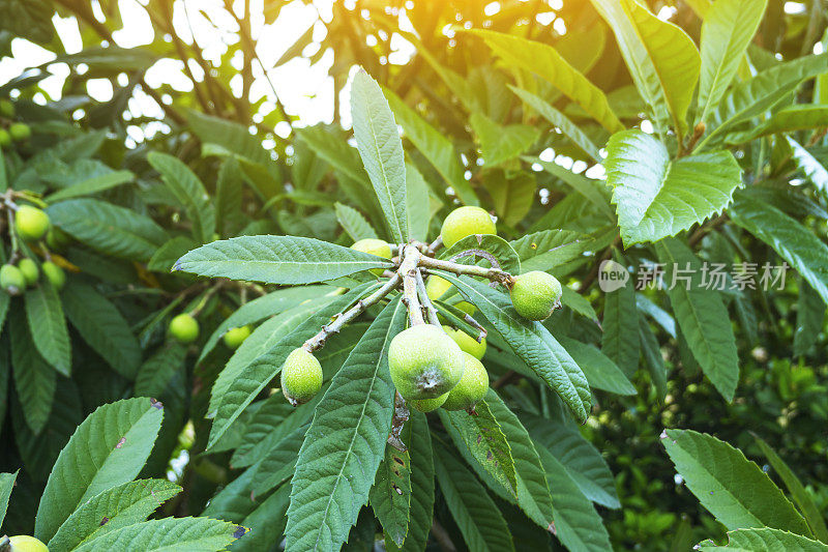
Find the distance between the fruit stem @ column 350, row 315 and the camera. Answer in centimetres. 34.1cm
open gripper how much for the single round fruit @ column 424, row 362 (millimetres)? 32mm
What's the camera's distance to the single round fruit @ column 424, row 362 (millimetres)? 290mm
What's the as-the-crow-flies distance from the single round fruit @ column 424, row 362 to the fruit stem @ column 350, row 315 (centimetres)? 6.5cm
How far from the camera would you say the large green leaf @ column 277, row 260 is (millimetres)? 362mm
